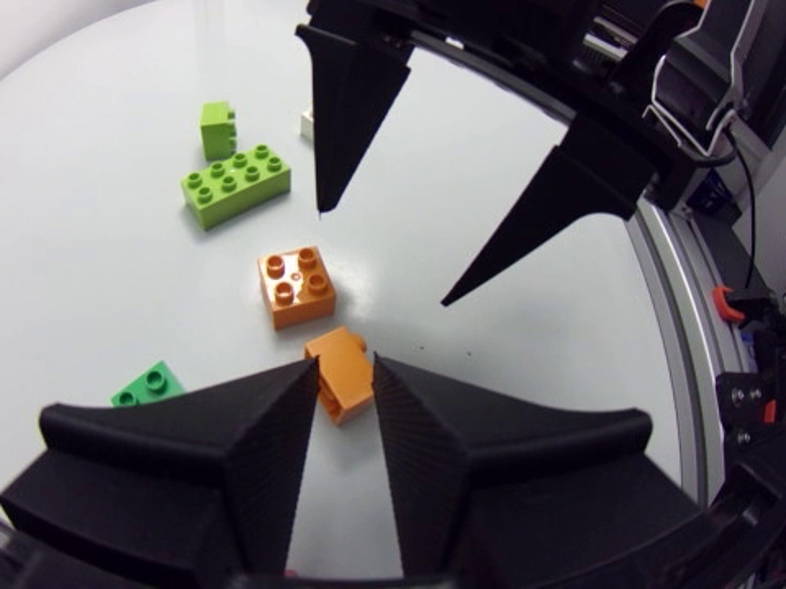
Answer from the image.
the orange brick at (297,280) est. width (m): 0.032
Euclidean the green brick at (238,182)–the orange brick at (297,280) (m): 0.078
